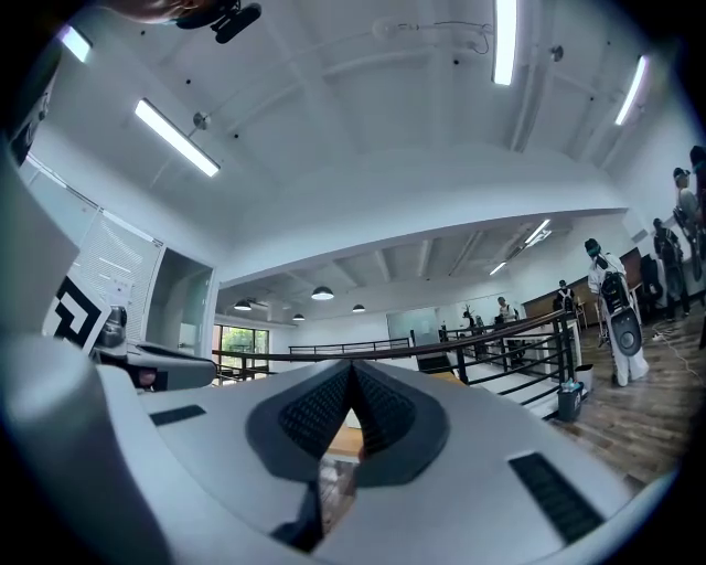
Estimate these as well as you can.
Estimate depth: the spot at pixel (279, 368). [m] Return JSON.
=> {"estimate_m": 7.01}
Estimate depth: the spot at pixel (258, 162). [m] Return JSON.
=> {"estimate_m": 2.23}
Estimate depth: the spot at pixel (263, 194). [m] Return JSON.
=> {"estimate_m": 2.79}
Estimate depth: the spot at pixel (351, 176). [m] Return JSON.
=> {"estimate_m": 2.35}
